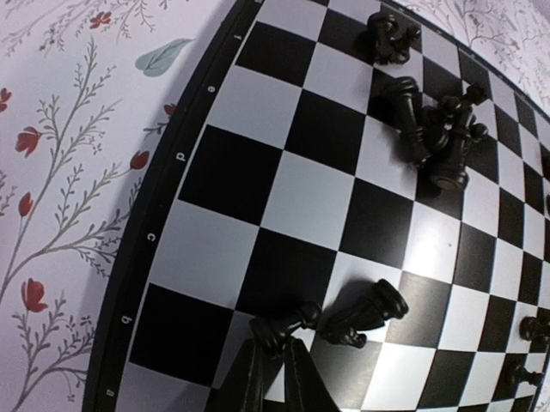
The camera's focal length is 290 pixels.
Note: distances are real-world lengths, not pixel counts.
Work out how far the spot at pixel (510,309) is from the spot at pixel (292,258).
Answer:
139 mm.
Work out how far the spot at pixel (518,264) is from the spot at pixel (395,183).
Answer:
105 mm.
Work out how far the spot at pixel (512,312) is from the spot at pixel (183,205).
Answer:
186 mm.
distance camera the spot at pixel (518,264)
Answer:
131 mm.
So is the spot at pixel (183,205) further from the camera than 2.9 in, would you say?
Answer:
Yes.
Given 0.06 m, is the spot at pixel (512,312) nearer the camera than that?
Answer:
No.
